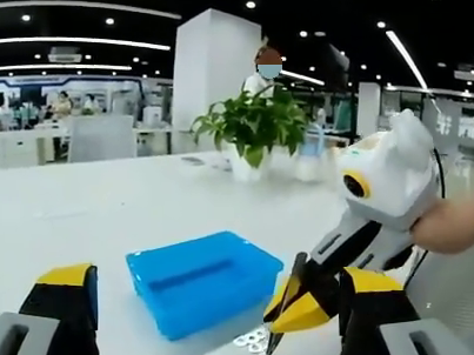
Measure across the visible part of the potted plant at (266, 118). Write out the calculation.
True span ≈ 29.3 cm
Edge pixels: (225, 148), (293, 100)
Apparent span = √((293 - 225)² + (148 - 100)²) = 83 px
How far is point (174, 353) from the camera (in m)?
0.189
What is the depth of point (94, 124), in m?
1.514
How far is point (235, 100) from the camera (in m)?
0.832
